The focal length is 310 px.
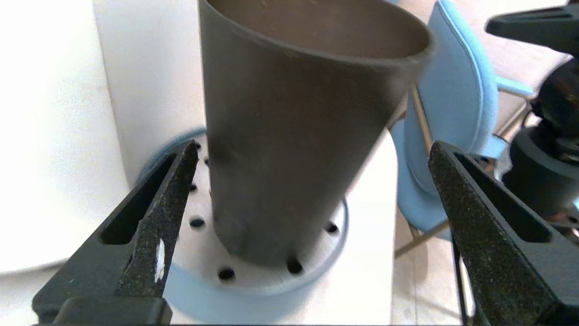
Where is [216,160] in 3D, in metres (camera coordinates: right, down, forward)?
(-0.030, -0.001, 0.128)

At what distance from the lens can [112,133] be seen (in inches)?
5.55

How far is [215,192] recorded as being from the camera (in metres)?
0.14

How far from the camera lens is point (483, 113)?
1.888 ft

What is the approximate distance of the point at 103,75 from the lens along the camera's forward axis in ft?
0.40

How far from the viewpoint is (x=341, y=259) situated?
0.774 ft

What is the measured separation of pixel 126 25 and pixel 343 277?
20.2 centimetres

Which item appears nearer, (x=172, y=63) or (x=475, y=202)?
(x=475, y=202)

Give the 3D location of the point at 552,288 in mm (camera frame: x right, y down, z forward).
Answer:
(55, 26, 65)

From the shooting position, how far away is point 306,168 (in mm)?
109

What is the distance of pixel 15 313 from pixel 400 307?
112.7 cm

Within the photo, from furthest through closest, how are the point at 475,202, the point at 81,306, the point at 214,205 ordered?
the point at 214,205 → the point at 475,202 → the point at 81,306

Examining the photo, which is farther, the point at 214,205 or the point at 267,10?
the point at 214,205

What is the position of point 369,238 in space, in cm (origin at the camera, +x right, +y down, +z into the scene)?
(6.6, 6.1, 25.6)

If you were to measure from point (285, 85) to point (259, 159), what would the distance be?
33 millimetres

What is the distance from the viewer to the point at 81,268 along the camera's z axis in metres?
0.07

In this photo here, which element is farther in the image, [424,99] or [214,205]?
[424,99]

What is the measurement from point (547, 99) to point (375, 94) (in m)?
0.34

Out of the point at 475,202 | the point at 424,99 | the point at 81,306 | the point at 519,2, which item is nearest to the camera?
the point at 81,306

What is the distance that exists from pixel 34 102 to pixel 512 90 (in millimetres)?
1444

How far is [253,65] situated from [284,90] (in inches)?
0.43

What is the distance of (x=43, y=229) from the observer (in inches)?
6.12

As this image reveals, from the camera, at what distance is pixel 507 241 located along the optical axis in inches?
3.03
